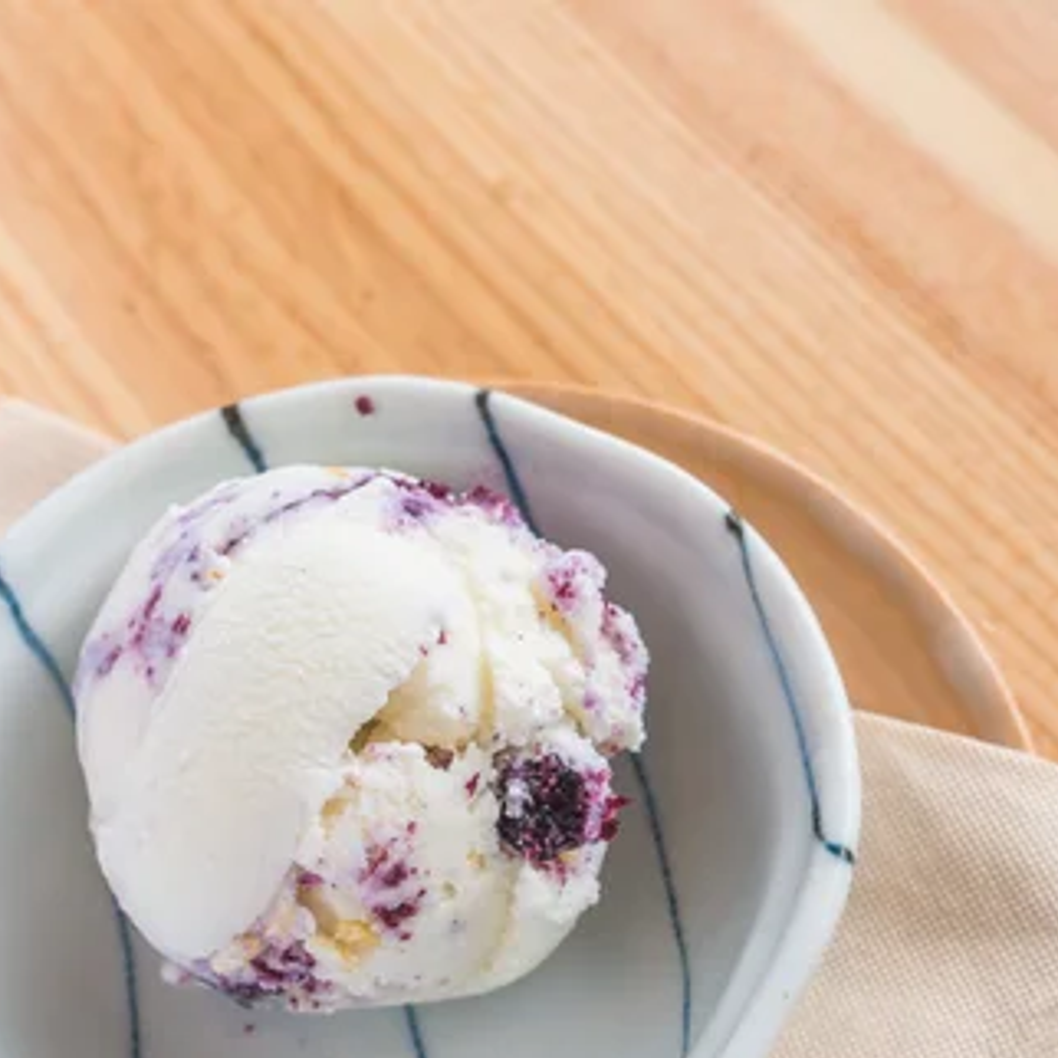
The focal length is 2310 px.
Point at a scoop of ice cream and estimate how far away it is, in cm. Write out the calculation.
Location: (353, 737)
Edges: (83, 744), (642, 731)
Size in the image = sqrt((642 - 83)^2 + (744 - 731)^2) = 559 px
True size: about 6.2 cm
Depth = focal length * true size / size in the image = 2310 * 6.2 / 559 = 25.6 cm
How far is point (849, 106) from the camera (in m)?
0.353
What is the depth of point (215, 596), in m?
0.254
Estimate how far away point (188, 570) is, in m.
0.257
